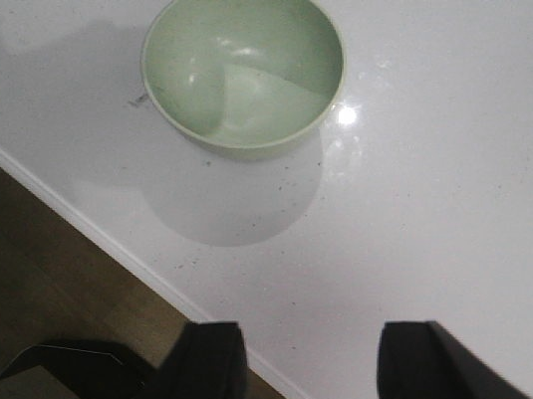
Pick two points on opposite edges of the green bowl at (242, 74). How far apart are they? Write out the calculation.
Actual size ≈ 12.8 cm
Edges: (142, 74), (343, 74)
Size in the image = 343 − 142 = 201 px
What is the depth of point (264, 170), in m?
0.362
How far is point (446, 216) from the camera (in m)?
0.361
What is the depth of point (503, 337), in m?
0.334
